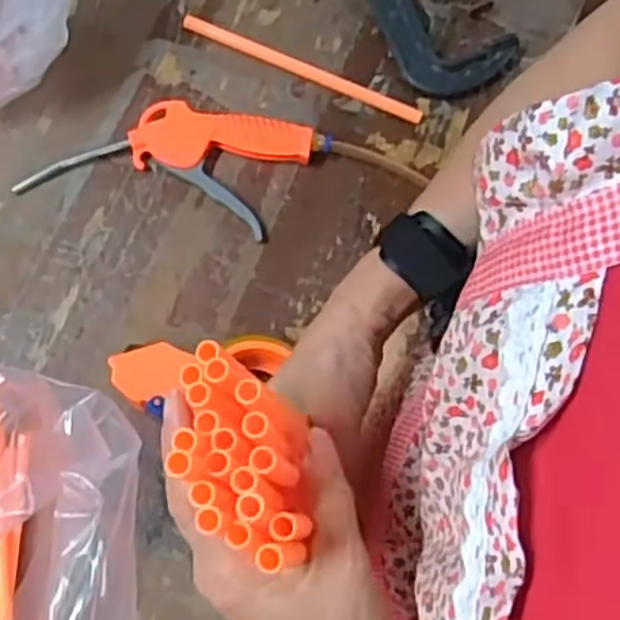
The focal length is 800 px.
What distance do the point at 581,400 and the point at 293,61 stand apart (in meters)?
0.47

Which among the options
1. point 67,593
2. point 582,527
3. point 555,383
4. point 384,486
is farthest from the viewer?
point 384,486

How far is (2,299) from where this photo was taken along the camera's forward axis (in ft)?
1.96

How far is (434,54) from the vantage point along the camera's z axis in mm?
666

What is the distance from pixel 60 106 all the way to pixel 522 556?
1.724 ft

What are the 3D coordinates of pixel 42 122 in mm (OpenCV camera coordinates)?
(-215, -149, 629)

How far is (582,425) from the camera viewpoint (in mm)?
250

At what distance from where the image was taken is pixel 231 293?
62.0cm

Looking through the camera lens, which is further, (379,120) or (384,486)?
(379,120)

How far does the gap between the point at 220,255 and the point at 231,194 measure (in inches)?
1.89

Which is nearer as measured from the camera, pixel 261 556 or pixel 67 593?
pixel 261 556

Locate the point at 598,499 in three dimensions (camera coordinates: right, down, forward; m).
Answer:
(0.081, 0.054, 0.236)

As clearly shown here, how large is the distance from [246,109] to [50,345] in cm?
24.7

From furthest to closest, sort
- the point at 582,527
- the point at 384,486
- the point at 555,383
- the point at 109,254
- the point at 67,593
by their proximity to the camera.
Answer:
the point at 109,254
the point at 384,486
the point at 67,593
the point at 555,383
the point at 582,527

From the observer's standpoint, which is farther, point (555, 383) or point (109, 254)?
point (109, 254)

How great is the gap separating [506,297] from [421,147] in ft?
1.24

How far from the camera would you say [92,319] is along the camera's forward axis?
0.59m

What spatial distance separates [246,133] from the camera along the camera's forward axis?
619 millimetres

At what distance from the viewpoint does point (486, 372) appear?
30.2cm

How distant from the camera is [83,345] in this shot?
591 mm

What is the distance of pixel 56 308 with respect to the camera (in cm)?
59.5

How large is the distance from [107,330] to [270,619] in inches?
13.07

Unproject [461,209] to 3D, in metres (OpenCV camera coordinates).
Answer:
(0.078, -0.052, 0.435)
